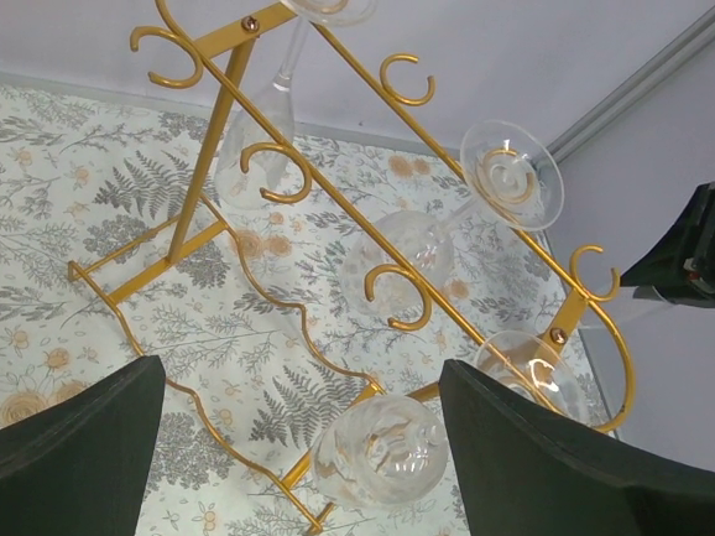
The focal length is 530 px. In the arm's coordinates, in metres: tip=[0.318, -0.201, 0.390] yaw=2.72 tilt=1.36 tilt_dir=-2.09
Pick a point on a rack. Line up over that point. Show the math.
Rack: pixel (234, 37)
Spot straight below the gripper: (138, 504)
Offset right in the image: about -0.019 m (measured in the arm's xy plane; from this camera angle, the point appears right of the landing spot)
Offset up in the image: about 0.193 m
Image right, in the arm's axes = (cos(yaw), sin(yaw)) = (cos(2.72), sin(2.72)) = (-0.912, 0.409)
Image up, in the arm's axes = (-sin(yaw), cos(yaw)) = (-0.409, -0.912)
Move = offset right * image right + offset up * image up = -0.019 * (-0.912, 0.409) + 0.193 * (-0.409, -0.912) = (-0.062, -0.184) m
Target = tip + move = (0.318, -0.201) + (-0.062, -0.184) = (0.256, -0.385) m
Length of the move = sqrt((-0.062)^2 + (-0.184)^2) = 0.194 m
Lined up already (within 0.02 m)? 0.194 >= 0.02, so no
